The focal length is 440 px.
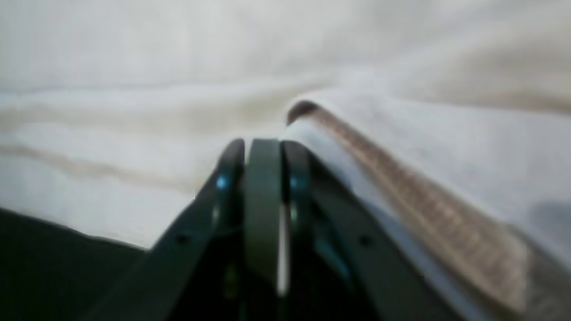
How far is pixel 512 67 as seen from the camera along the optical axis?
13.3 cm

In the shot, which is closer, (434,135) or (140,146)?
(434,135)

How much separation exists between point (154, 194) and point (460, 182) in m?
0.168

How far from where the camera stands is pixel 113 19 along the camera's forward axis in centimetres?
25.4

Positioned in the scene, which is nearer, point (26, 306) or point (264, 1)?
point (264, 1)

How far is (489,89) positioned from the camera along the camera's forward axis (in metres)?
0.134

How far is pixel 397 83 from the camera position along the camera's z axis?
5.68 inches

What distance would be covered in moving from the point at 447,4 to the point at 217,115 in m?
0.107

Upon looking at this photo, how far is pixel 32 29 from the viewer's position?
1.039 feet

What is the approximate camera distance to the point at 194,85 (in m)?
0.214

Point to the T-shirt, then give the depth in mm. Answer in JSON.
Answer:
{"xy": [320, 15], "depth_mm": 171}

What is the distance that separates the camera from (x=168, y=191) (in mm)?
233

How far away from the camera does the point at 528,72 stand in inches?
5.14

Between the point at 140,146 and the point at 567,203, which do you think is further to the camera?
the point at 140,146

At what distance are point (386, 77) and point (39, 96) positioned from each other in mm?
266

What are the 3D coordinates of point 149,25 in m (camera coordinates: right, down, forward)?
(-0.072, -0.070, 0.235)

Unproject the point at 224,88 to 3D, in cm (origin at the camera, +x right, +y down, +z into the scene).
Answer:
(-2.8, -3.3, 20.3)

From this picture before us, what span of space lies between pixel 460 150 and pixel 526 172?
0.059 ft
